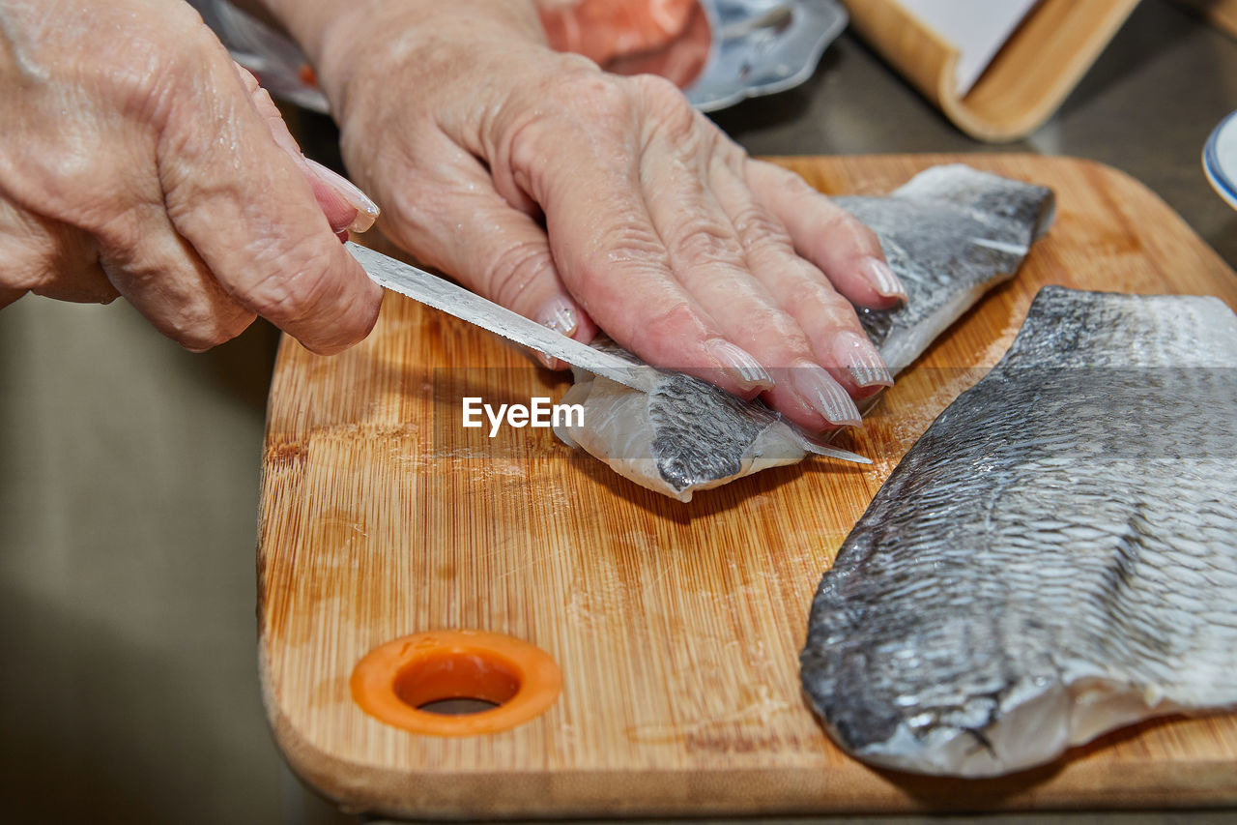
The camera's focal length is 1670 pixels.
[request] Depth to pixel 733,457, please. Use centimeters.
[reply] That's 42.3 centimeters.
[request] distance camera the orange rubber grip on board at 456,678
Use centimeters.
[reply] Somewhere near 39.0 centimeters.
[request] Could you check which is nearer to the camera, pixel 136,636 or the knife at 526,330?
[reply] The knife at 526,330 is nearer the lens.
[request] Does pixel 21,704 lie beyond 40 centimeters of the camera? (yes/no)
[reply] Yes
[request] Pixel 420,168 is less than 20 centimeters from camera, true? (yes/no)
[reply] No
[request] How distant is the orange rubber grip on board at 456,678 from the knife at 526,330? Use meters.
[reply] They're about 0.097 meters apart.
